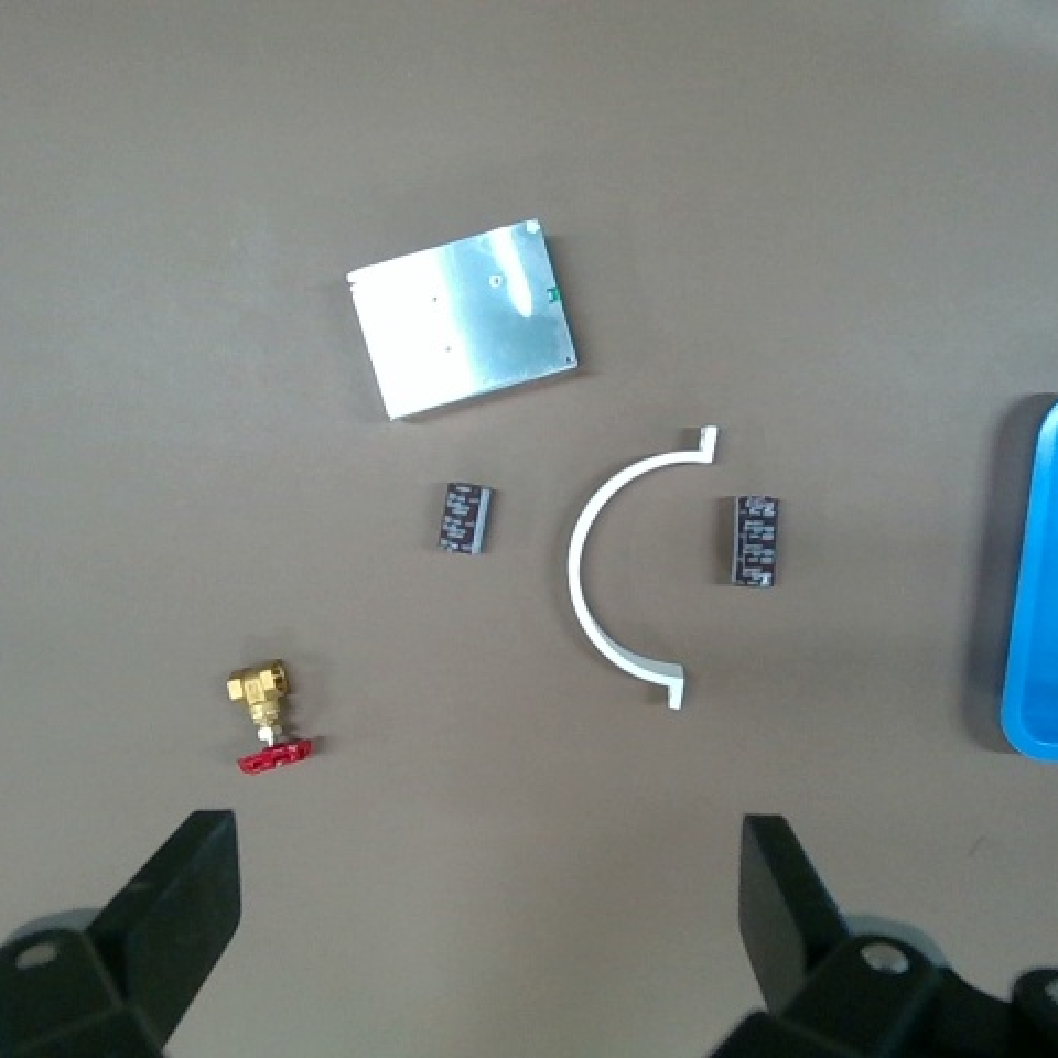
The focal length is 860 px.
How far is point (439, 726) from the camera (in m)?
0.63
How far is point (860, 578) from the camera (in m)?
0.62
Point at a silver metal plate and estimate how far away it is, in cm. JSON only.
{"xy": [459, 318], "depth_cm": 56.0}
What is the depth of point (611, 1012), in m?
0.66
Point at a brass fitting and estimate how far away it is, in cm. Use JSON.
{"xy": [263, 684], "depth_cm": 60.6}
